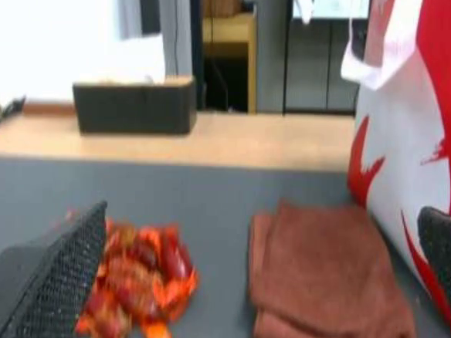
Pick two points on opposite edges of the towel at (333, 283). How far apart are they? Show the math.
True span ≈ 13.9 cm
Endpoints: (249, 283), (396, 283)
Span in pixels = 396 - 249 = 147 px
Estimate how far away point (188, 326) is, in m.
0.339
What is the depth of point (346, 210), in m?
0.459
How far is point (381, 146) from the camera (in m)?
0.405
